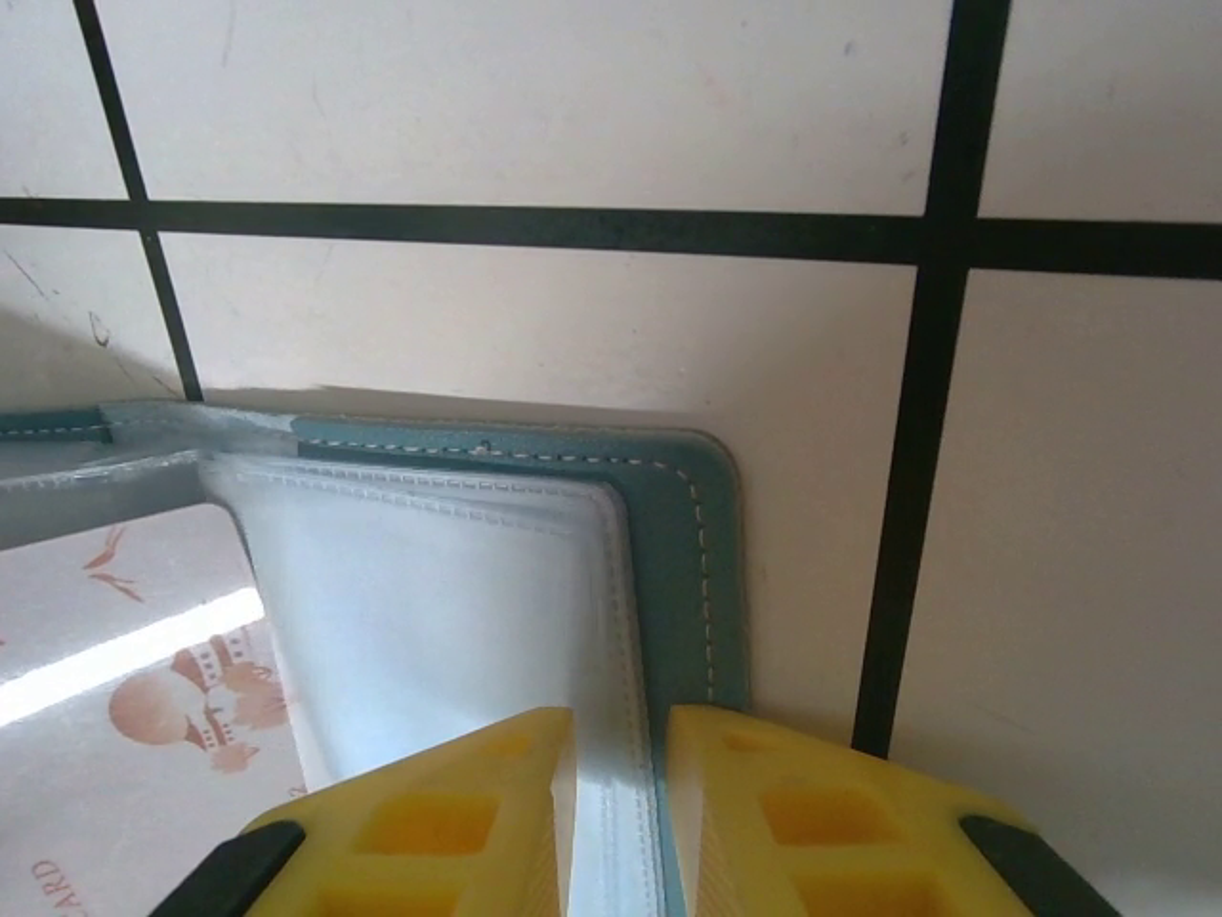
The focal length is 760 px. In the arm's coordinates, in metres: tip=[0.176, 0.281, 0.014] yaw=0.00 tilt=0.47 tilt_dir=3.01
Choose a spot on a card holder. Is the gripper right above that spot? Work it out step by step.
Card holder: pixel (711, 554)
Where the gripper would land: (627, 745)
Offset right in the image ≈ 0.009 m
Offset up in the image ≈ 0.027 m
Image right, in the arm's axes = (cos(yaw), sin(yaw)) = (cos(0.00), sin(0.00)) = (1.000, 0.000)
Image up, in the arm's axes = (-sin(yaw), cos(yaw)) = (0.000, 1.000)
Move = offset right * image right + offset up * image up = 0.009 * (1.000, 0.000) + 0.027 * (0.000, 1.000) = (0.009, 0.027) m
Goal = tip + move = (0.176, 0.281) + (0.009, 0.027) = (0.185, 0.308) m
Distance to move = sqrt(0.009^2 + 0.027^2) = 0.028 m
Lined up (within 0.02 m)? 0.028 >= 0.02, so no
